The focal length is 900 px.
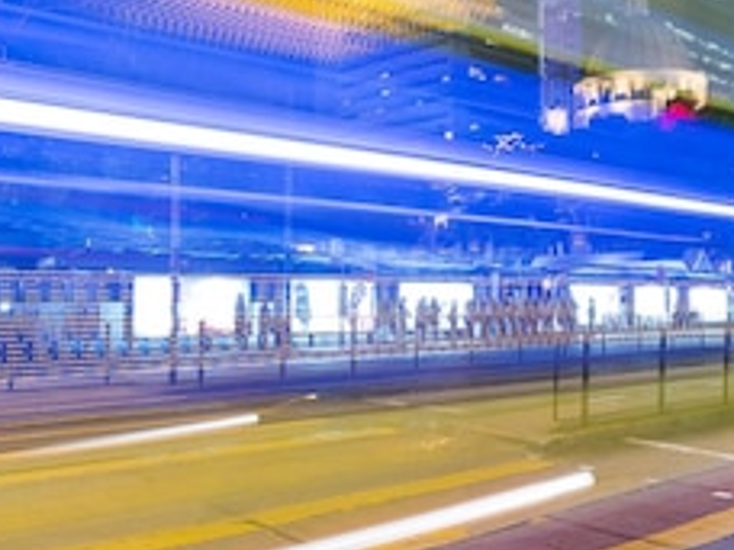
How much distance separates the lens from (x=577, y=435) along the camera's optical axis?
35.0 feet

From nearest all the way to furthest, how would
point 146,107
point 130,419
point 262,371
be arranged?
point 130,419, point 146,107, point 262,371

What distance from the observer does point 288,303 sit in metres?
19.2

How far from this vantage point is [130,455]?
1000 centimetres

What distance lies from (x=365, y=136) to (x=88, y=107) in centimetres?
555

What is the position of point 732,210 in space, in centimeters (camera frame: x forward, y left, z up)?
(2707, -1120, 201)

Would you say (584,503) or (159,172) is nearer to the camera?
(584,503)

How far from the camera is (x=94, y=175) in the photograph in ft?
67.0

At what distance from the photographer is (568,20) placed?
2501 centimetres

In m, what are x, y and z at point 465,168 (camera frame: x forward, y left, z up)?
(18.97, -2.11, 2.29)

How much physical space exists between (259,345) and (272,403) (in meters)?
4.66

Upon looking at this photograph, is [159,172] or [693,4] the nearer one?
[159,172]

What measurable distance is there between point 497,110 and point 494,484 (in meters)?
17.4

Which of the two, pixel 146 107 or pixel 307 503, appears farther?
pixel 146 107

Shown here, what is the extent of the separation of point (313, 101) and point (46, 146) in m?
6.37

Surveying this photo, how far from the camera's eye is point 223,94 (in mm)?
16449

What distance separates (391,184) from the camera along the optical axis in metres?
26.8

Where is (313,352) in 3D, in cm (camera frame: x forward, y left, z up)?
(1952, 111, -163)

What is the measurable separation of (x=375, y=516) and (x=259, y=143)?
32.3 feet

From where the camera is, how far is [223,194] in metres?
21.4

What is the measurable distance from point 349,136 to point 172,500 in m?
10.6

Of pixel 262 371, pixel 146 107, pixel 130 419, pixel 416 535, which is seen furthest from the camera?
pixel 262 371

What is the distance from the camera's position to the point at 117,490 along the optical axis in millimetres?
8308
